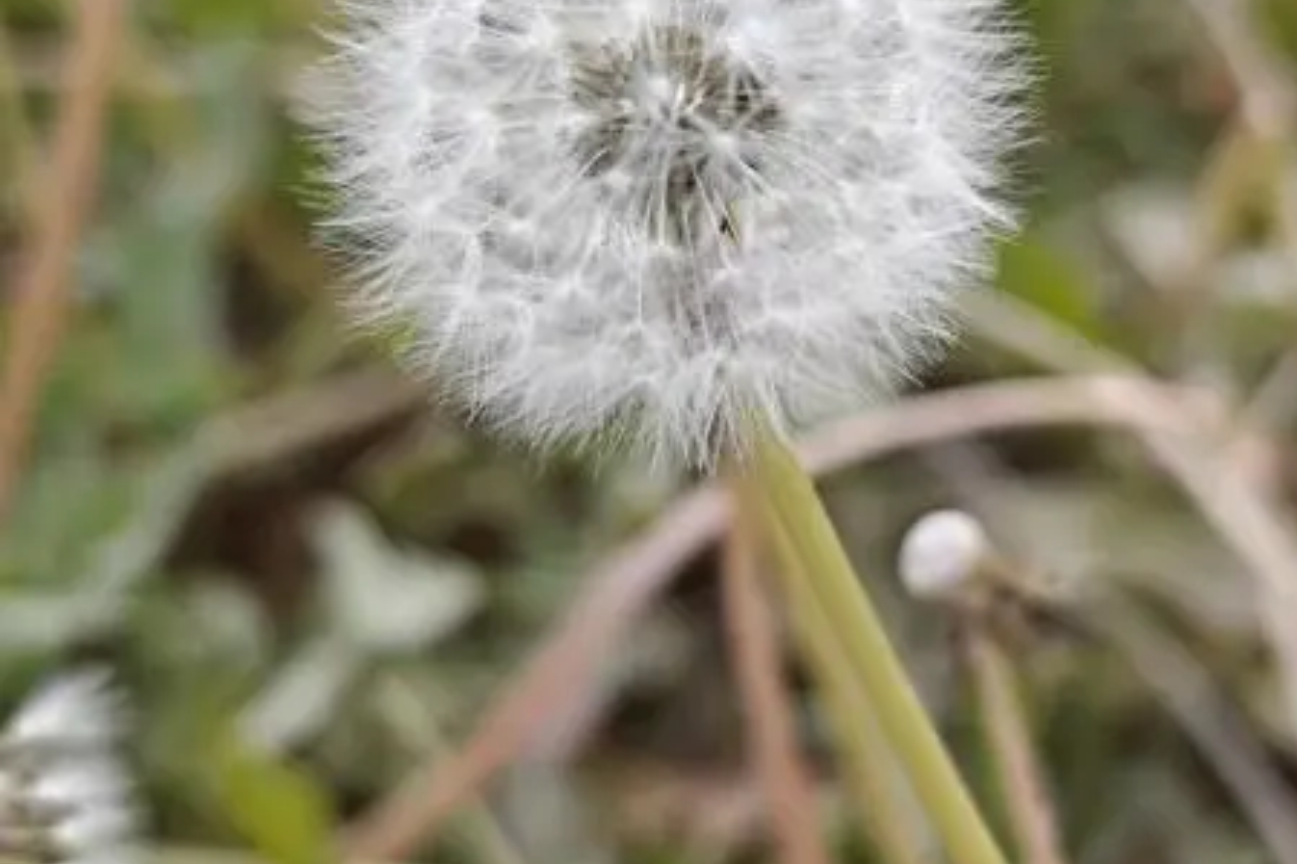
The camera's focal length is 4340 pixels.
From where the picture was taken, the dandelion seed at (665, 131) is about 26.3 centimeters away.
